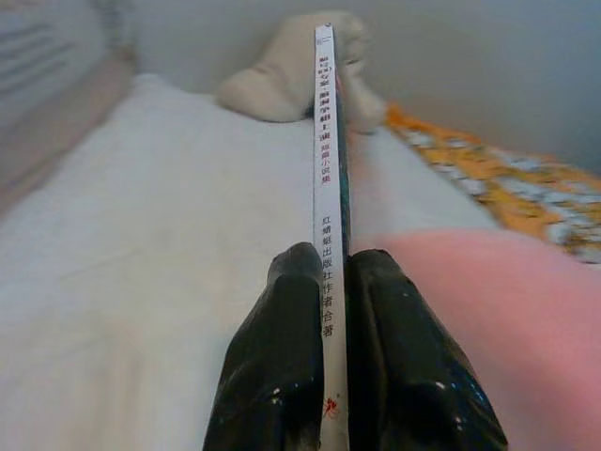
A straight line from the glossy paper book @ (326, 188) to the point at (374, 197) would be 26.1 in long.
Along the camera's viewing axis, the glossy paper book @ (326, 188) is 4.4 in out.
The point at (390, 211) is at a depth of 28.4 in.
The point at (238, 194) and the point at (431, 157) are 24.2 in apart.
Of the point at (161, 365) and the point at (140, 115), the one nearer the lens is the point at (161, 365).
